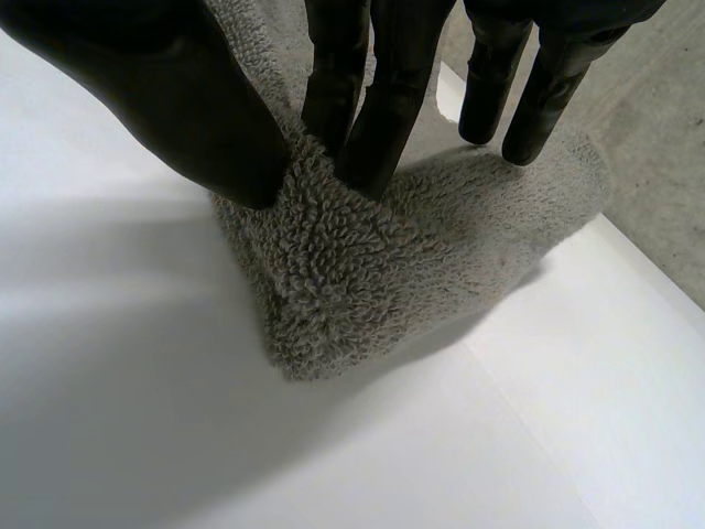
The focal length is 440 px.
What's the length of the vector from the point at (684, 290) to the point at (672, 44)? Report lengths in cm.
approximately 31.6cm
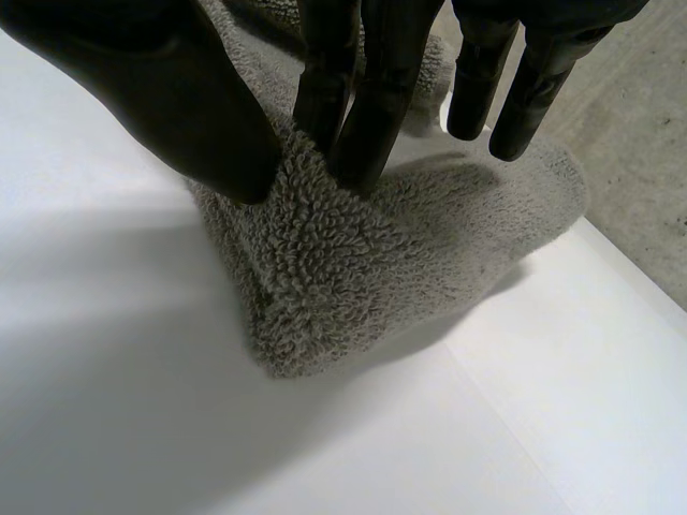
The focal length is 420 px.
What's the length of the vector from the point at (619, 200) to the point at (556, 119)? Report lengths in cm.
approximately 15.0cm
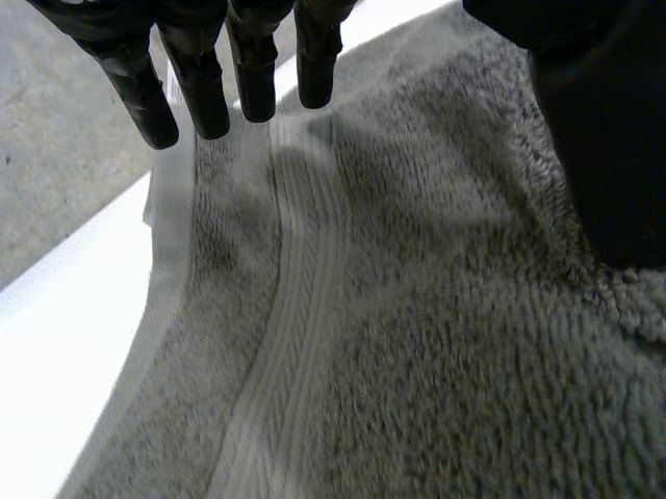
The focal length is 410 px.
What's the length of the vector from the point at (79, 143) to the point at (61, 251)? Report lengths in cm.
approximately 13.1cm
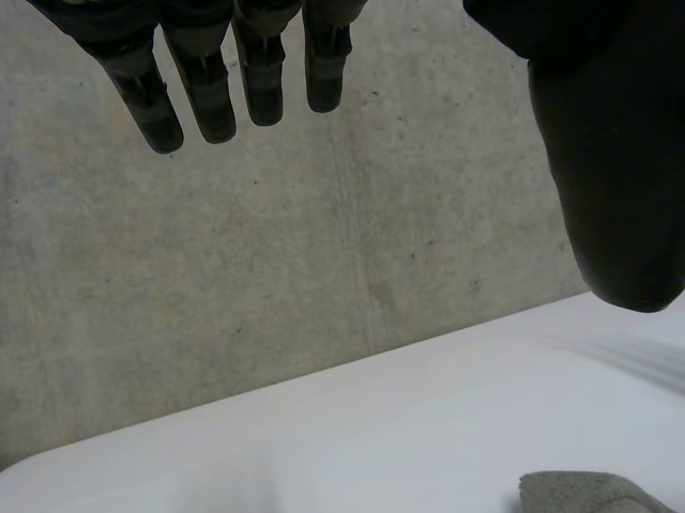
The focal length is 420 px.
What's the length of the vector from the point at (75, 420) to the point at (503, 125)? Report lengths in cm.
approximately 83.3cm
